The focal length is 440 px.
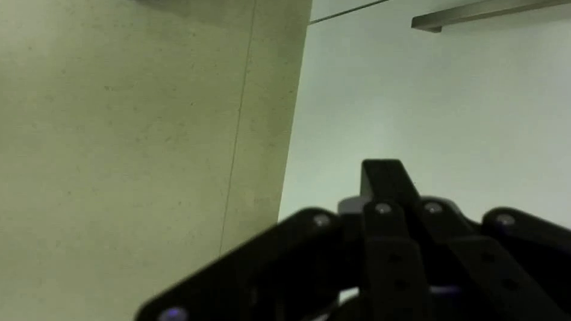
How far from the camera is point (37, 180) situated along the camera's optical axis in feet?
3.018

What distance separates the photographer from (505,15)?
414mm

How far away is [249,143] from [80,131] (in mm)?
360

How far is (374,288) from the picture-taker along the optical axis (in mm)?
88

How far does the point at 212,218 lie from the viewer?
105.6 centimetres

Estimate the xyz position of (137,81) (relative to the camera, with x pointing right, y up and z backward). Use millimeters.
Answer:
(-315, 170, -945)

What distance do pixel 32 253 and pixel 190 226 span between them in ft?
1.055

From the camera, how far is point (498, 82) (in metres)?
0.419

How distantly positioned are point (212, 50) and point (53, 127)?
0.364 meters

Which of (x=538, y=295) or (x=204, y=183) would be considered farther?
(x=204, y=183)

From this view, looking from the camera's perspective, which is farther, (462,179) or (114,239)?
(114,239)

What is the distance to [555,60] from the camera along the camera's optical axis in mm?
360

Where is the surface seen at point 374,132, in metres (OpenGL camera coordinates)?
(0.133, 0.042, -0.653)

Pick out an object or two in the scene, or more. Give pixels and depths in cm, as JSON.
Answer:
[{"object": "white cabinet door", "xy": [483, 115], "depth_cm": 43.6}]

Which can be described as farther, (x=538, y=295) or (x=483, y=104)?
(x=483, y=104)

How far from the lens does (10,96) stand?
2.882ft

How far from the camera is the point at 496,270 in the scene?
3.63 inches

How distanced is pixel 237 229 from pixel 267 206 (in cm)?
9.2
